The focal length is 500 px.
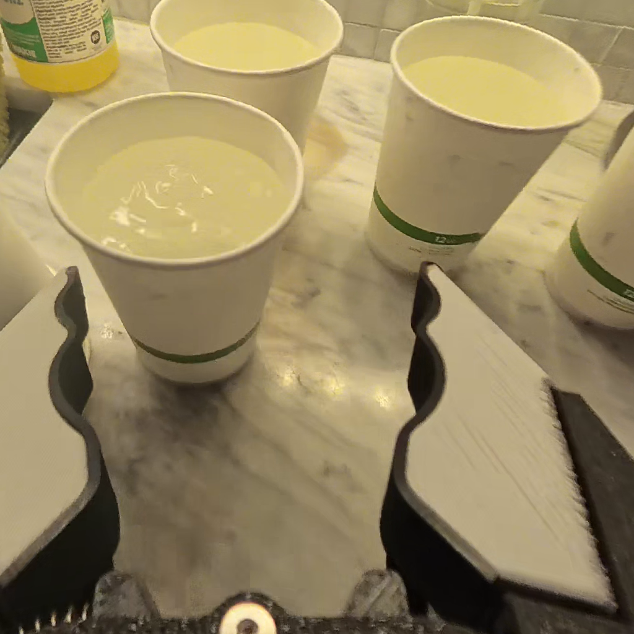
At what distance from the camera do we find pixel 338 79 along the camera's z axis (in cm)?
40.6

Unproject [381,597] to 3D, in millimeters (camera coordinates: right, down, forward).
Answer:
(7, 33, 61)

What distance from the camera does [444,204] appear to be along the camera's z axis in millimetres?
247

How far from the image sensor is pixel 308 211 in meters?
0.32

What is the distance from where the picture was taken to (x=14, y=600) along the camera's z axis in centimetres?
5.6

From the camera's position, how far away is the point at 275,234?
15.9 cm

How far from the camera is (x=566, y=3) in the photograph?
0.38m

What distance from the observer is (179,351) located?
0.663 feet

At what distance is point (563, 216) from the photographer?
34.7cm

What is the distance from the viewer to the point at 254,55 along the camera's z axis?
261mm
